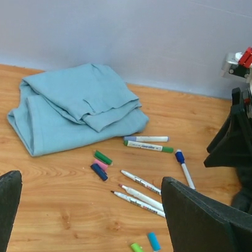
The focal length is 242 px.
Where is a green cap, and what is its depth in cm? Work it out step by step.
Pixel: (103, 157)
Opposite edges: (94, 152), (111, 163)
Size in the image = sqrt((111 - 94)^2 + (163 - 152)^2) = 20 px
Physical size: about 4.1 cm
Distance = focal length * physical size / size in the image = 242 * 4.1 / 20 = 49.6 cm
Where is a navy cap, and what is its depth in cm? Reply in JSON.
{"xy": [99, 172], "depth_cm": 48.6}
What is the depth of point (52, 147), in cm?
47.8
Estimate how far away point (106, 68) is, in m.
0.656
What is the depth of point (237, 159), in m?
0.375
